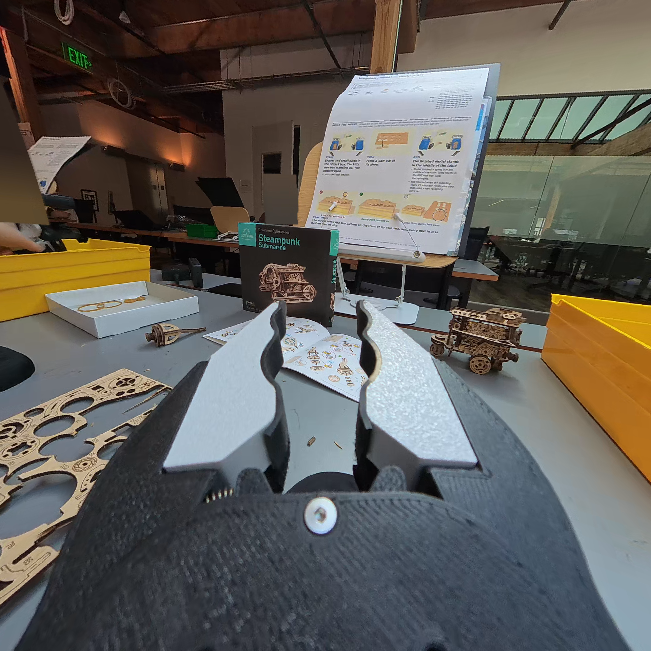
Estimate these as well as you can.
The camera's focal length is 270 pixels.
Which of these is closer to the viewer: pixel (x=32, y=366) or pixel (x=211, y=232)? Pixel (x=32, y=366).
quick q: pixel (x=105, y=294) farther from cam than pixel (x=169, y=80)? Nope.
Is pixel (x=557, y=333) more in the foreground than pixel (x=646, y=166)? Yep.
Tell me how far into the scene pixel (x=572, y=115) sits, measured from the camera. 3.46 m.
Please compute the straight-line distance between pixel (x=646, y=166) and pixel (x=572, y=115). 1.08 m.
